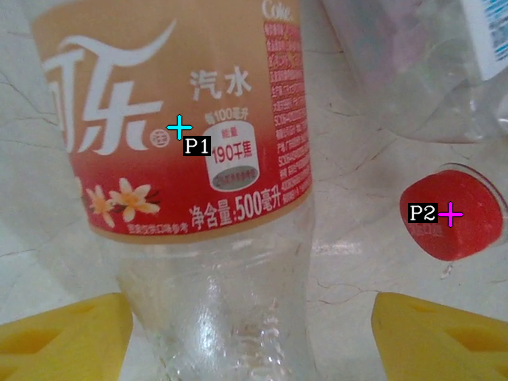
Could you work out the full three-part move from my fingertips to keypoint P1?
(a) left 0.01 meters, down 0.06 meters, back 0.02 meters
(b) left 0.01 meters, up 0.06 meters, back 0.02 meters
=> b
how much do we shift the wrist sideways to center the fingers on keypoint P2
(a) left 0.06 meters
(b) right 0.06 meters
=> b
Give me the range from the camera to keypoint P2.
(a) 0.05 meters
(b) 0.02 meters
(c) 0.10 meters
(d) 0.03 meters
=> c
